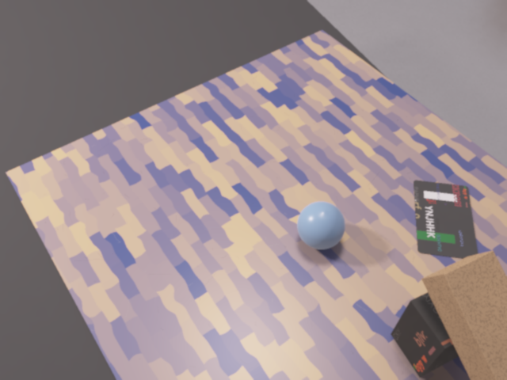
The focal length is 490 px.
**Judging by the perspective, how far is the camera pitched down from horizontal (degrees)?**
Roughly 52°.

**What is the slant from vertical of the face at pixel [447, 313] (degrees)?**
Roughly 0°.

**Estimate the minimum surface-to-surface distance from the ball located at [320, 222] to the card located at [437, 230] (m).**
Roughly 0.071 m.

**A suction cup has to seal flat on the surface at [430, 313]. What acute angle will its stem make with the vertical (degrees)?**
Roughly 0°.

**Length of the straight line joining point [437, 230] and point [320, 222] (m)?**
Roughly 0.124 m.

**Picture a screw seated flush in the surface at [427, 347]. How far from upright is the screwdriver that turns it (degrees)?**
Roughly 90°.

